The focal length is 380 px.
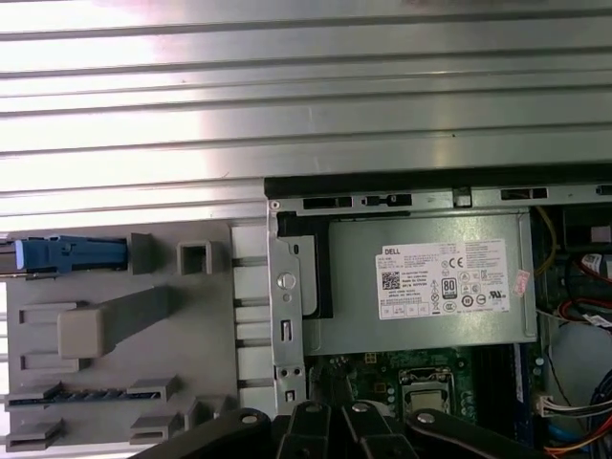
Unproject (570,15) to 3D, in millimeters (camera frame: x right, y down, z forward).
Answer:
(273, -225, 387)

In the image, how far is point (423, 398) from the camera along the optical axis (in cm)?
34.9

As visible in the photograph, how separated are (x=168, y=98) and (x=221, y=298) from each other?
20.7 centimetres

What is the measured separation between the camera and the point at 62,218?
1.218ft

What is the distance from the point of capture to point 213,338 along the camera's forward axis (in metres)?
0.36

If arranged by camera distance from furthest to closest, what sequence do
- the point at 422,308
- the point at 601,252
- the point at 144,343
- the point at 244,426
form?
1. the point at 144,343
2. the point at 601,252
3. the point at 422,308
4. the point at 244,426

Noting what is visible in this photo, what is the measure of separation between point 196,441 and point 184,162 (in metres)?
0.32

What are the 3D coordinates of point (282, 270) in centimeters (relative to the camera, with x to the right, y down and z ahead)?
(-1.3, 2.0, 20.4)

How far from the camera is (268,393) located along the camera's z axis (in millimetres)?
369

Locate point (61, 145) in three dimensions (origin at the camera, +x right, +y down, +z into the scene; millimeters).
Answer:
(-244, -88, 373)

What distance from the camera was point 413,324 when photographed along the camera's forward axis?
218mm

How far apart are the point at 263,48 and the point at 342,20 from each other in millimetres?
86

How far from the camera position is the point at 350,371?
13.81 inches

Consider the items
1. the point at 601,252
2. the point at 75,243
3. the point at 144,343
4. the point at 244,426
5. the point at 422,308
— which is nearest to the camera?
the point at 244,426

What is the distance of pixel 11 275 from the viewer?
0.21 m

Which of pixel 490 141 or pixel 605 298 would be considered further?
pixel 490 141

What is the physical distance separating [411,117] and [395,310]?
237mm

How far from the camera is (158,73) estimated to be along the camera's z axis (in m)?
0.38

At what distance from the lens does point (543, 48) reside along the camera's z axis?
386mm

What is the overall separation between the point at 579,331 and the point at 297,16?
0.42 m

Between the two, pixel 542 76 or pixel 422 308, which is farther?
pixel 542 76

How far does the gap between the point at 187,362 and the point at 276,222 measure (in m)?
0.23

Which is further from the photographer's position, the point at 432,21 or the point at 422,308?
the point at 432,21
